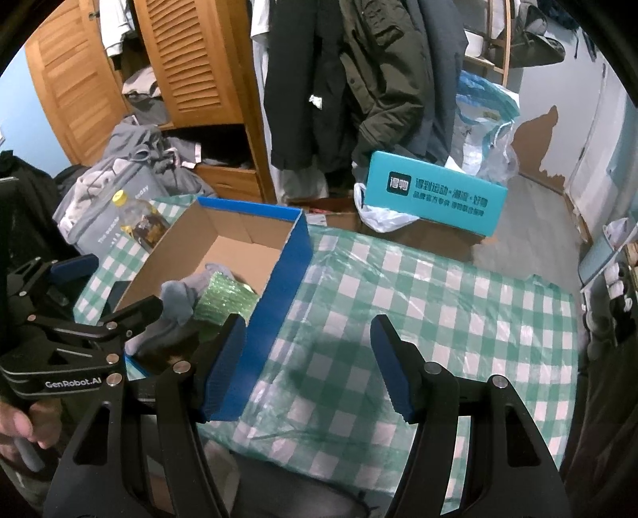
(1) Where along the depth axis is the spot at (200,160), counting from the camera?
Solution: 0.965 metres
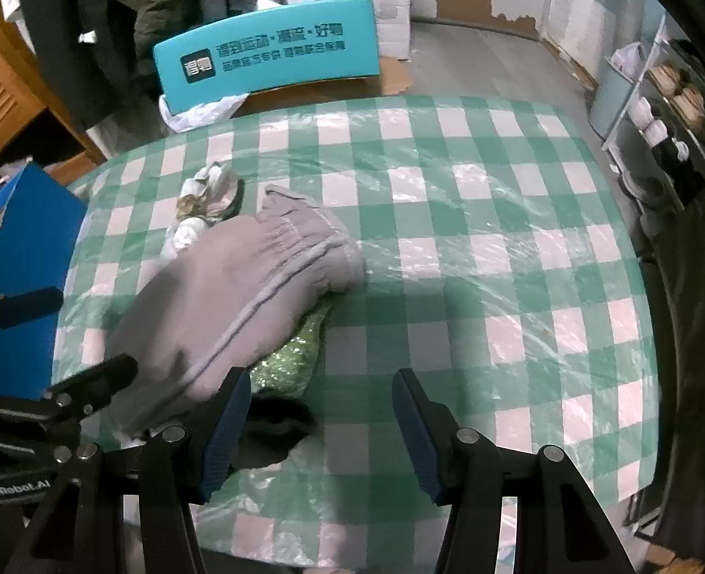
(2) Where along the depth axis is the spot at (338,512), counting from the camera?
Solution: 0.159 metres
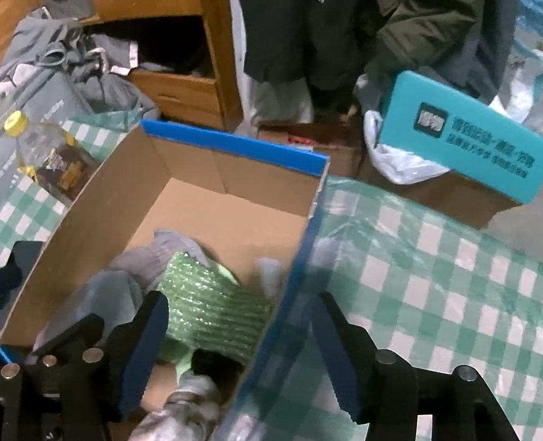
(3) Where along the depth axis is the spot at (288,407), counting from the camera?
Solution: 0.249 metres
